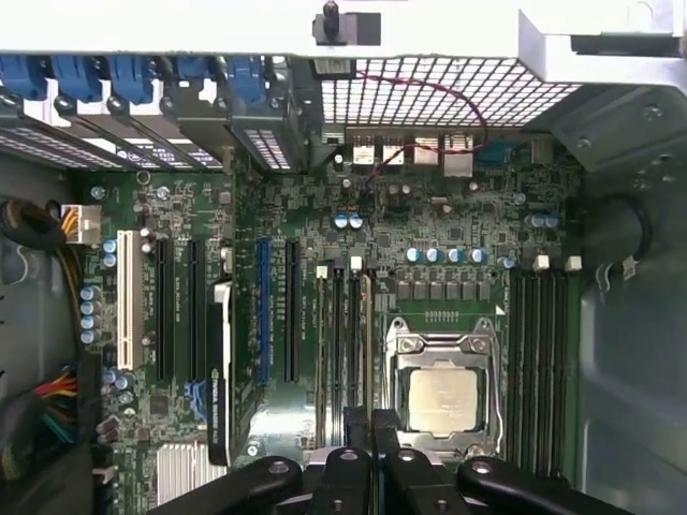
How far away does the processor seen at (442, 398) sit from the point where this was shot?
0.268m
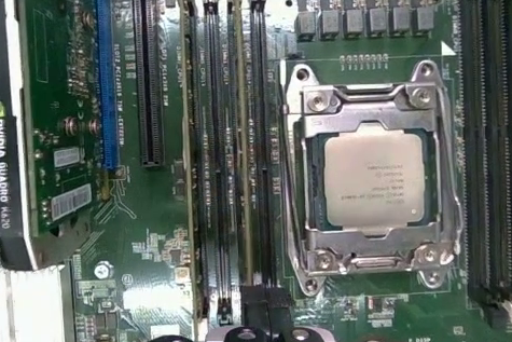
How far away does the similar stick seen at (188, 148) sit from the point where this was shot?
0.171m
